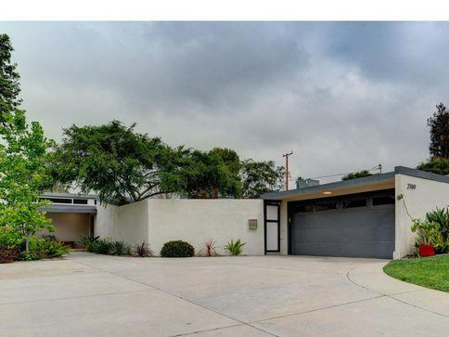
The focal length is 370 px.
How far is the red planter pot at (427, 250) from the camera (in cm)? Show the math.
Opposite edges: (418, 250), (434, 250)
Physical size ≈ 44.3 cm
Size in the image = 434 - 418 = 16 px
Distance from the camera = focal length × physical size / size in the image = 370 × 44.3 / 16 = 1024.4 cm
